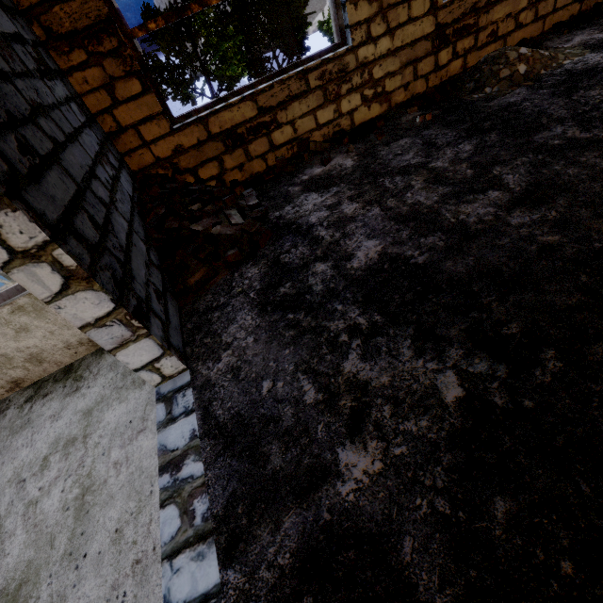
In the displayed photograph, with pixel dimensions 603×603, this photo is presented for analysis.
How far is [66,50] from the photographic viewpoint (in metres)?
3.43

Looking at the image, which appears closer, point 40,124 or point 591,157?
point 40,124

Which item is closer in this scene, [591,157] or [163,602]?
[163,602]

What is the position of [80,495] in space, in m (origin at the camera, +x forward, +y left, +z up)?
(2.00, 1.47, -1.29)

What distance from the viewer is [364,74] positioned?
15.6 ft

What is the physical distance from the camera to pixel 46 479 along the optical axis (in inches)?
85.6

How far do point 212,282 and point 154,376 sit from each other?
1.18m

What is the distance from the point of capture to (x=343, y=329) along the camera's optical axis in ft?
7.46

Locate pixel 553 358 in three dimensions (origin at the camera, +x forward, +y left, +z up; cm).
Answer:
(169, -141, -32)

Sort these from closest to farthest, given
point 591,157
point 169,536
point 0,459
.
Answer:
point 169,536 → point 0,459 → point 591,157

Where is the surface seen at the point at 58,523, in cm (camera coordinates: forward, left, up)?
(192, 154, -141)

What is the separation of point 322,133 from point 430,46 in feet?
7.19

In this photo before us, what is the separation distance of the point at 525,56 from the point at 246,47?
71.6 ft

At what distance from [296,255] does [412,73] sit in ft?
14.1

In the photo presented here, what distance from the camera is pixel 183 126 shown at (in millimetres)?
4250

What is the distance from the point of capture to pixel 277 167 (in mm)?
4730

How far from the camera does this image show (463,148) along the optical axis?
3.58m

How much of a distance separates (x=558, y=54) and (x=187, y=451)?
22.8 ft

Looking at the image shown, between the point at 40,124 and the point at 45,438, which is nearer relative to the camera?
the point at 40,124

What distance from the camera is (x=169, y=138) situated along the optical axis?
4270mm

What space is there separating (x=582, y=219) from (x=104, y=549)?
3.91 meters

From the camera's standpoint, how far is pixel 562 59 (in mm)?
4406

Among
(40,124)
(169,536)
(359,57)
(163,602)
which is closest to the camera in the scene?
(163,602)
